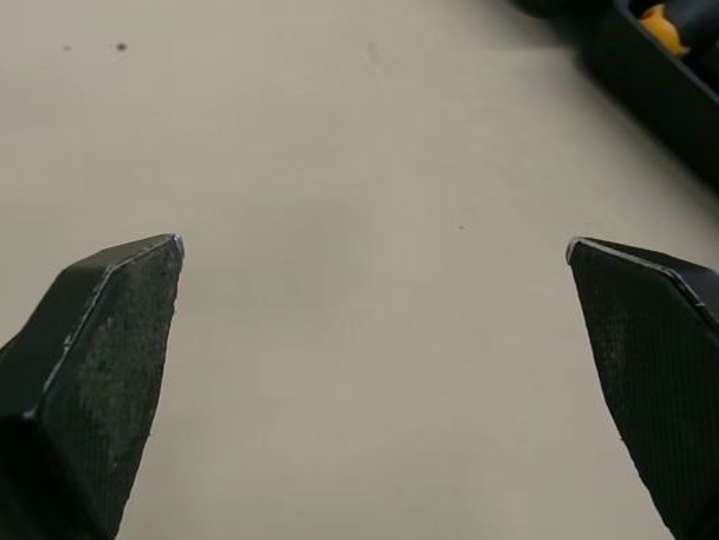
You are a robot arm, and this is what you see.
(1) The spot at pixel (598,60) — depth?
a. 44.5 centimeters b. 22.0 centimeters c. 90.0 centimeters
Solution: b
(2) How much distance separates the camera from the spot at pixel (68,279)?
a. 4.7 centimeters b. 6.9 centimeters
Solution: b
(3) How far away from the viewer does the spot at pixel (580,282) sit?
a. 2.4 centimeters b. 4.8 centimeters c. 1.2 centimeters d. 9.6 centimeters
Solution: d
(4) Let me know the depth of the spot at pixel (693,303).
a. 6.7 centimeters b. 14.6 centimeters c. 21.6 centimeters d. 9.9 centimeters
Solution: a
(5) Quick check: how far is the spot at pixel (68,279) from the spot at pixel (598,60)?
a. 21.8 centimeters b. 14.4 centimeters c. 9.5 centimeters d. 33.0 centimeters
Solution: a
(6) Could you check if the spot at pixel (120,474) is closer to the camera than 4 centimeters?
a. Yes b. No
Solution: b
